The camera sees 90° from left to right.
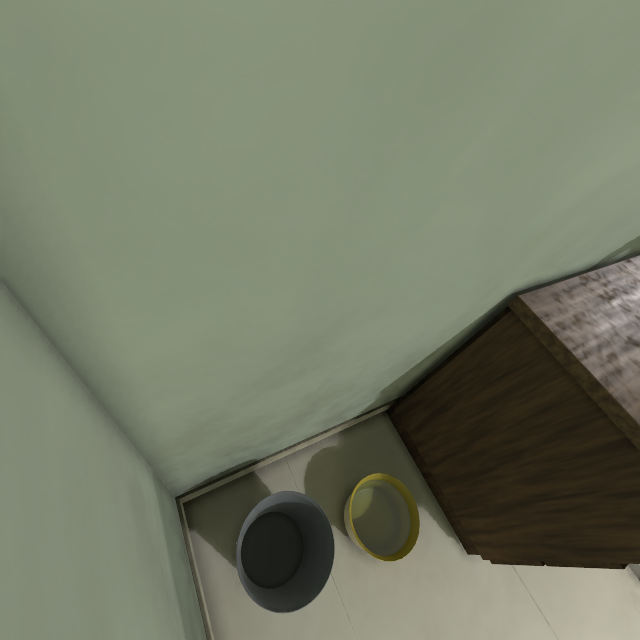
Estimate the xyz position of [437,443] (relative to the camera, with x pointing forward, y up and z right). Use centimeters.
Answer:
(109.4, -42.4, 40.4)

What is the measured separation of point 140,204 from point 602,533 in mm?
1034

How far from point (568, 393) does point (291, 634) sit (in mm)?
960

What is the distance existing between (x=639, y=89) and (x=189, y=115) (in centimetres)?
43.3

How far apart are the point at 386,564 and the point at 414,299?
3.216 feet

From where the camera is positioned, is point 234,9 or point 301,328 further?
point 301,328

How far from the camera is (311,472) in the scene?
1135mm

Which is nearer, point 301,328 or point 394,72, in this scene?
point 394,72

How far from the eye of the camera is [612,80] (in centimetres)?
28.8

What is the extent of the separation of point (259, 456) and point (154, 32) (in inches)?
40.03

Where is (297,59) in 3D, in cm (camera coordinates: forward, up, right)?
(16.4, 13.4, -1.2)

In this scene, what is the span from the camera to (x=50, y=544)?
0.16 meters

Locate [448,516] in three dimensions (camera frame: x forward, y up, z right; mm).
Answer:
(1148, -708, 463)

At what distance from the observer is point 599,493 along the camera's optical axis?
2.241 feet

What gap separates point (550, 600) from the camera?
3.572 feet

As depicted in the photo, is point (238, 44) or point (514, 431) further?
point (514, 431)

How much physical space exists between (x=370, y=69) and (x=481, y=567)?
144.8 centimetres

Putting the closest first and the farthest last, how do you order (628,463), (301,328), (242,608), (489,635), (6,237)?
(6,237) < (301,328) < (628,463) < (242,608) < (489,635)

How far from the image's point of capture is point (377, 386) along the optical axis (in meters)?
0.92

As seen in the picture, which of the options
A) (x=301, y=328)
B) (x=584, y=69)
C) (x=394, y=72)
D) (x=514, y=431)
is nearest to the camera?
(x=394, y=72)

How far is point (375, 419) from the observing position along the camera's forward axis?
4.312 ft

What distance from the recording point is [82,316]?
23.6cm

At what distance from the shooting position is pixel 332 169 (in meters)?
0.23
